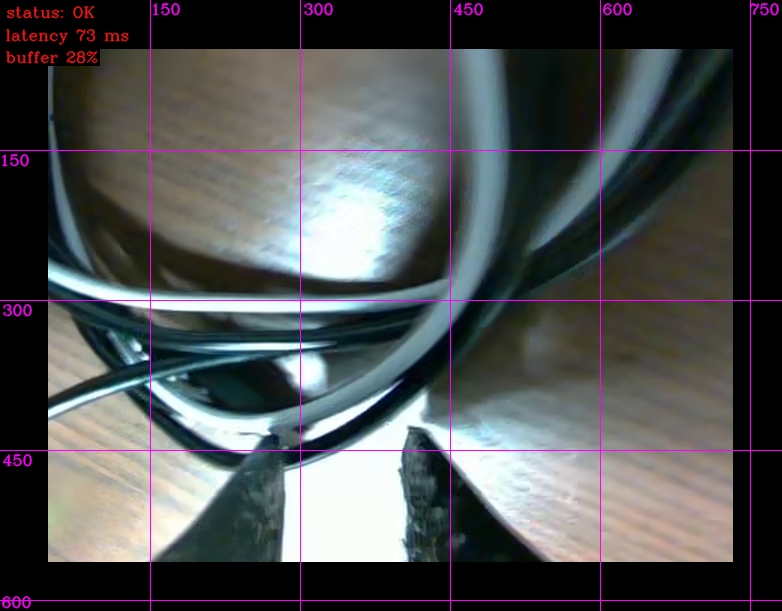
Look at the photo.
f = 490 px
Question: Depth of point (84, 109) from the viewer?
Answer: Approx. 90 mm.

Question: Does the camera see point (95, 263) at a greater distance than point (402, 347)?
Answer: Yes.

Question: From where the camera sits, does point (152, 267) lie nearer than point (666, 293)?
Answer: No.

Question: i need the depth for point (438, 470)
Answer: Approx. 79 mm.

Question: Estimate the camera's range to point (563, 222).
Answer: Approx. 79 mm.

